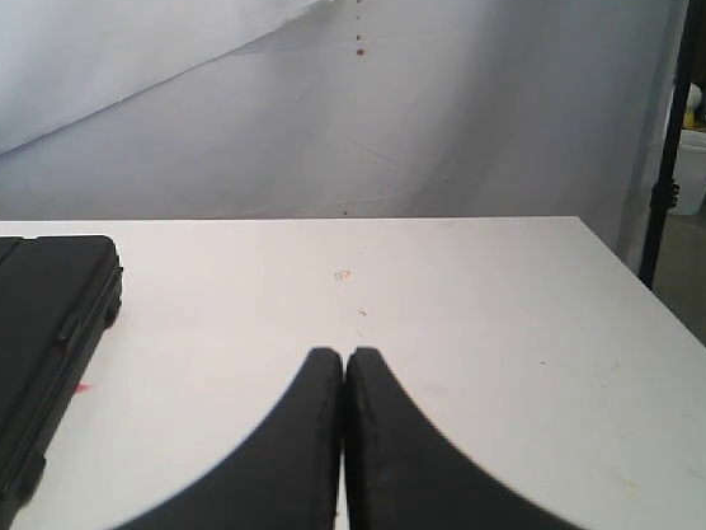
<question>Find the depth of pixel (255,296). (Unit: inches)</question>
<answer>21.7in, roughly.</answer>
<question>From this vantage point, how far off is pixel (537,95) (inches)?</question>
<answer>It's 37.8in away.</answer>
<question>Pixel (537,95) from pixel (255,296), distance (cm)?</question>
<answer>Around 61.8cm.</answer>
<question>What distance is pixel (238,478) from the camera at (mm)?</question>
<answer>Estimated at 72mm.</answer>
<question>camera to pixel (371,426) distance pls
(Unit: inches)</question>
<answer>Depth: 3.4in.</answer>
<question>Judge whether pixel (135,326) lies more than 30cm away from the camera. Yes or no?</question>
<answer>yes</answer>
